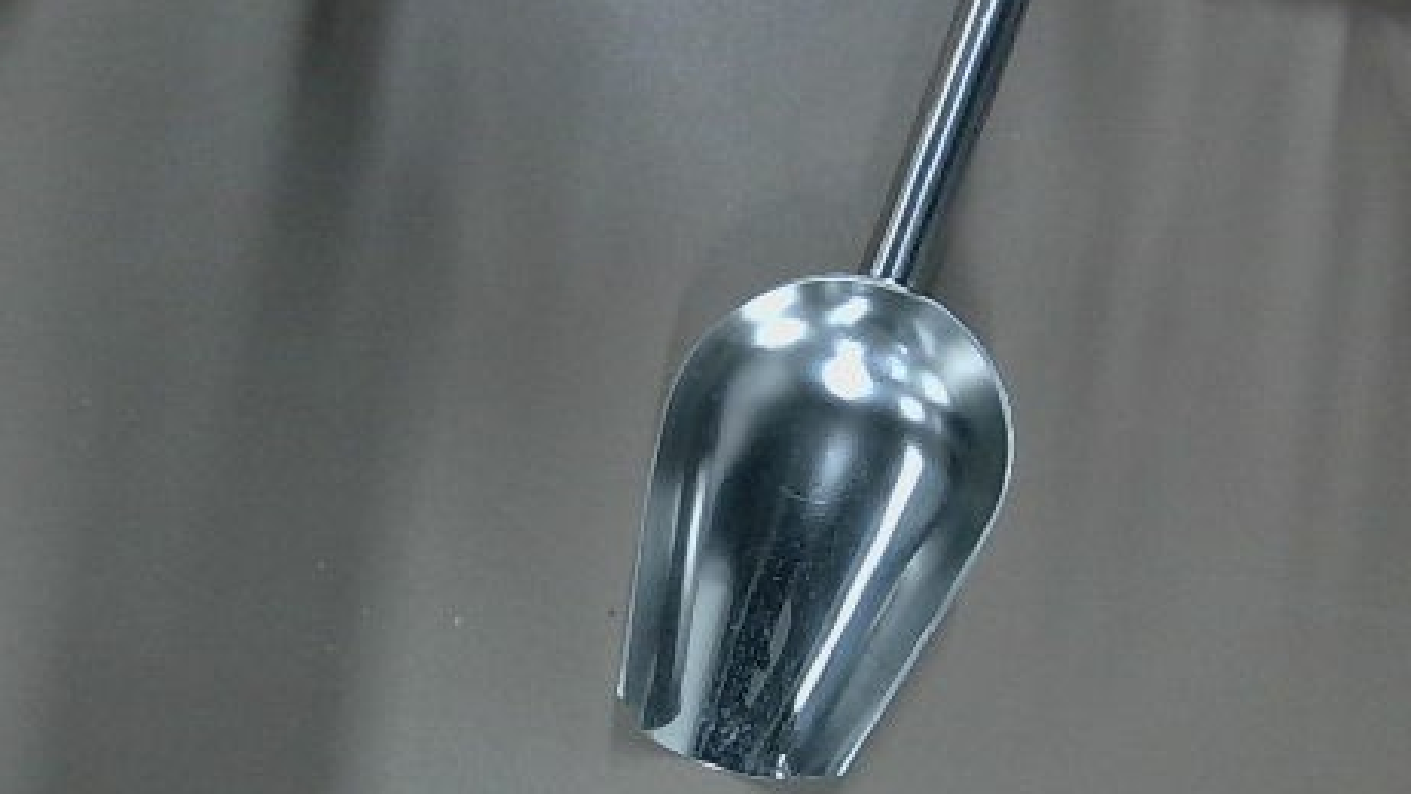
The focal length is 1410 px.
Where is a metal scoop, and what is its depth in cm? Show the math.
Pixel: (832, 456)
Edges: (752, 303), (1009, 431)
Size in pixels = √((1009 - 752)² + (431 - 303)²) = 287 px
Real size ≈ 7.9 cm
Depth = focal length × real size / size in pixels = 1410 × 7.9 / 287 = 38.8 cm
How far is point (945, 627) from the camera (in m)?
0.428
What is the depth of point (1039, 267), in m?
0.432
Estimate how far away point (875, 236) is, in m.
0.392
